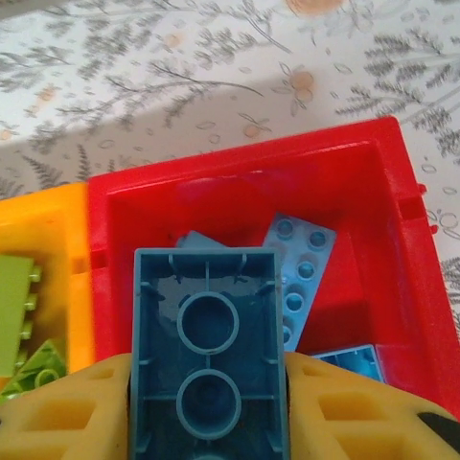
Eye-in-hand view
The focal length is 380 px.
Suppose someone exchanges the positions of the blue lego @ column 209, row 392 and the blue brick @ column 302, row 243; where would the blue lego @ column 209, row 392 sit relative to the blue brick @ column 302, row 243 in the photo, right or left?
Answer: Right.
Plotting raw top-origin pixel (x, y) centers on a standard y-up chart, which point sits nearer the chart's top, the blue brick @ column 302, row 243 or the blue lego @ column 209, row 392?
Answer: The blue lego.
Working right-to-left across the frame, which of the blue lego @ column 209, row 392 and the blue brick @ column 302, row 243 gets handled last, the blue lego @ column 209, row 392 or the blue brick @ column 302, row 243?
Answer: The blue lego.
To hold on to the red container @ column 345, row 179 for as long as possible while panning, which way should the camera go, right or left?
Answer: Right.
For an observer way out past the blue lego @ column 209, row 392 and the blue brick @ column 302, row 243, facing the camera, which would be the foreground object, the blue lego @ column 209, row 392 or the blue brick @ column 302, row 243?
Answer: The blue brick.
